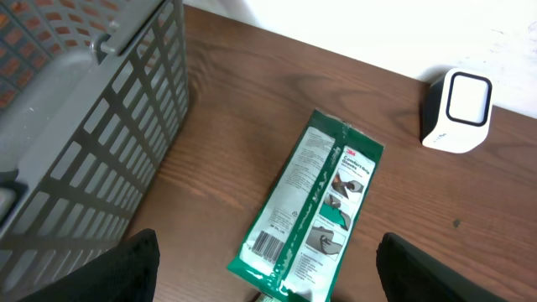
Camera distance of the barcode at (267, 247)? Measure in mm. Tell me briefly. Roughly 363 mm.
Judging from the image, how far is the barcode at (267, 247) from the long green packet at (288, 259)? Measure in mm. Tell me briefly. About 32 mm, straight-line.
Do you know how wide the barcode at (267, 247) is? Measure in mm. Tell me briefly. Something like 36 mm.
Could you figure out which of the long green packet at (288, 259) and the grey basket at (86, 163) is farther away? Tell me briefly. That's the long green packet.
